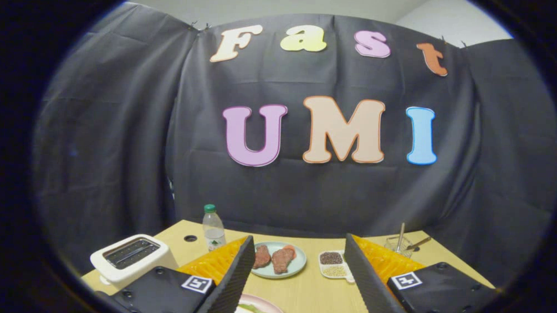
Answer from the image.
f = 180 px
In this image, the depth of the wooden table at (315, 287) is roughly 14 inches.
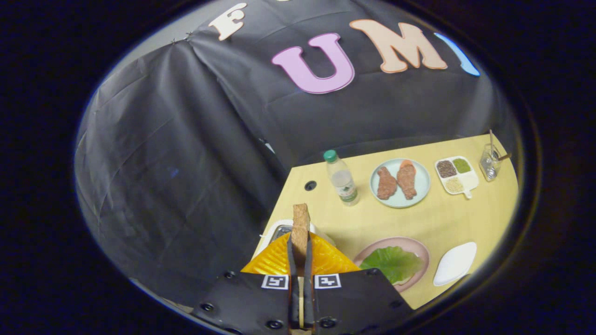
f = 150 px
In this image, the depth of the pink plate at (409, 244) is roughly 10 inches.
